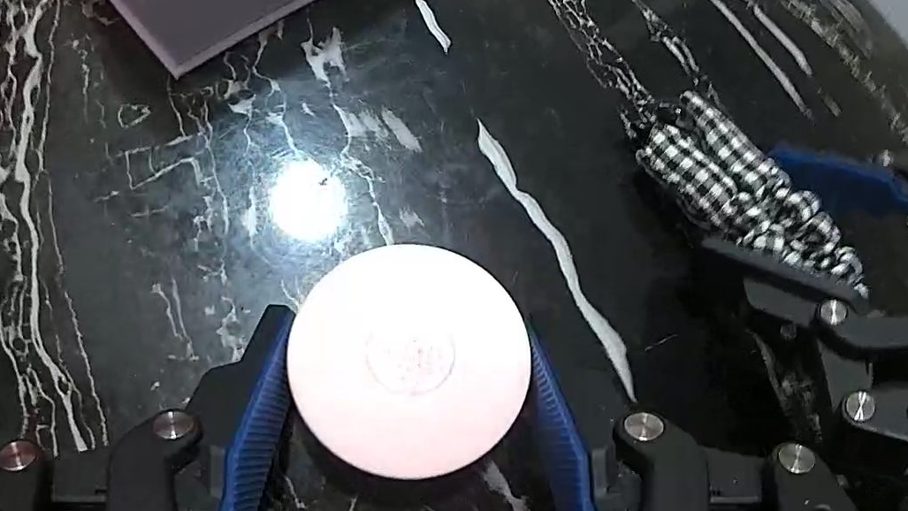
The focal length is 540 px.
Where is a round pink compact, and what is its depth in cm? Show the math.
Location: (407, 347)
Edges: (286, 362), (530, 362)
Apparent span = 530 - 286 = 244 px
Real span ≈ 4.9 cm
Depth = focal length * real span / apparent span = 540 * 4.9 / 244 = 10.8 cm
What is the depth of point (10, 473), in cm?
5.8
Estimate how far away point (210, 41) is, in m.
0.169
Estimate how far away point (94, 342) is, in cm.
12.0
